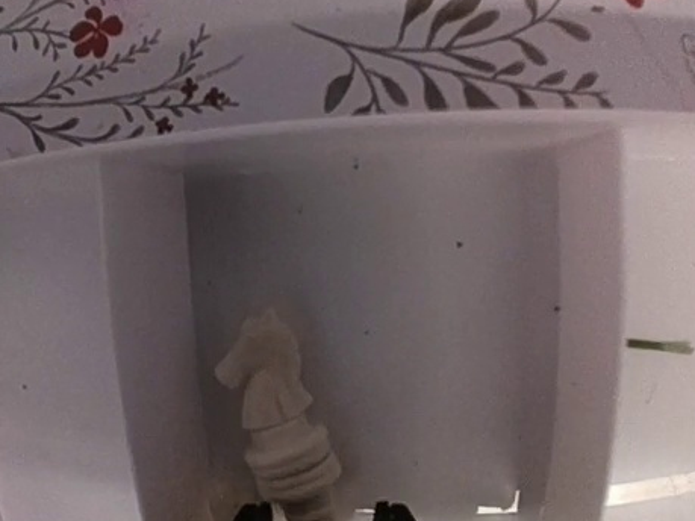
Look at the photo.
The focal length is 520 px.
Tell me if point 324,82 is nearer to the camera than 10 in.
Answer:
yes
What's the depth to point 115,333? [inches]
Answer:
3 in
What is the true 3D distance from point 91,420 to point 554,79? [inches]
Answer:
5 in
Report the depth value at point 91,420. [inches]
Answer:
5 in
